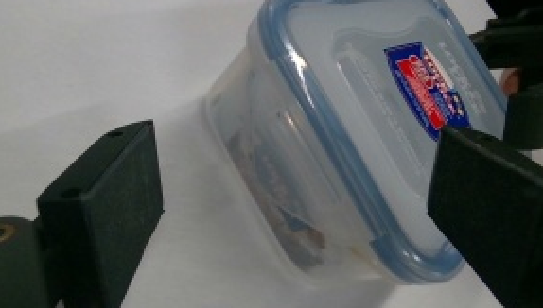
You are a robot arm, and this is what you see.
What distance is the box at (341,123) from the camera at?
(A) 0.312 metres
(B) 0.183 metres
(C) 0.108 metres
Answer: (C) 0.108 metres
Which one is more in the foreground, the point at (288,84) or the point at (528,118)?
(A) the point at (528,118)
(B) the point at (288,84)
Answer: (B) the point at (288,84)
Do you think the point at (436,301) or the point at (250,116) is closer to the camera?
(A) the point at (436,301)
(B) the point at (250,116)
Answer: (B) the point at (250,116)
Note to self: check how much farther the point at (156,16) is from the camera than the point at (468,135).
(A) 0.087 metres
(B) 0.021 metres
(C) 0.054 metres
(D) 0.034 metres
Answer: (C) 0.054 metres
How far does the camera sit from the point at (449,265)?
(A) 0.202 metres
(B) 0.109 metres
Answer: (B) 0.109 metres
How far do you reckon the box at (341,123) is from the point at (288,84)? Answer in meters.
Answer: 0.017 metres.
